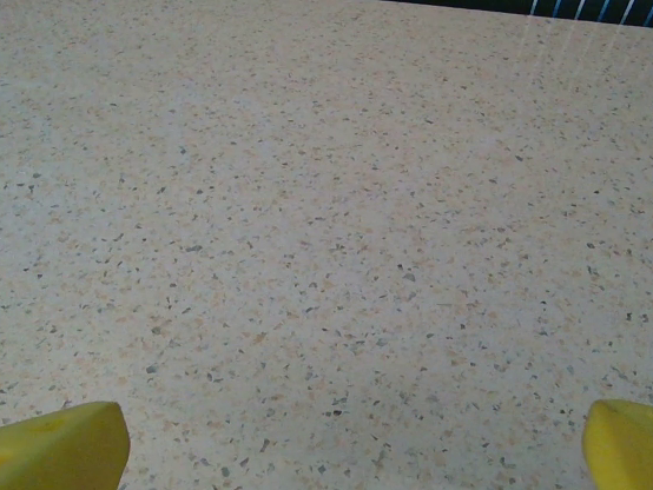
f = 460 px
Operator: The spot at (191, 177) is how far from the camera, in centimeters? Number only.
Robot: 25.3
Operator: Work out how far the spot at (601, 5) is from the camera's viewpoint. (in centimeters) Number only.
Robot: 37.3
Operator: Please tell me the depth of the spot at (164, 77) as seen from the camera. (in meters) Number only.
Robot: 0.317
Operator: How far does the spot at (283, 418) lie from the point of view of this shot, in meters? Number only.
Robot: 0.168
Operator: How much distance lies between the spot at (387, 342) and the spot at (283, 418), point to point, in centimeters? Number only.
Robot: 5.0
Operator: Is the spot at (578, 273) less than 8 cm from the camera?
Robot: no
